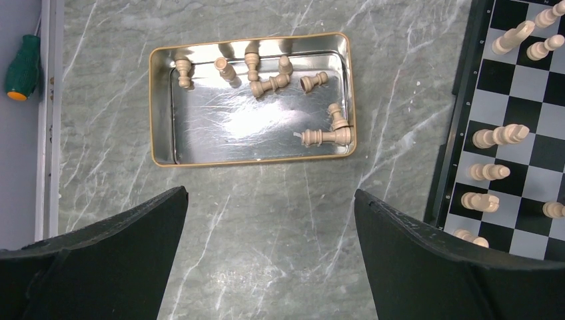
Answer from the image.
Query: How far is the chessboard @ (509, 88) from the end of the gripper fingers?
A. 19 centimetres
B. 28 centimetres
Result: B
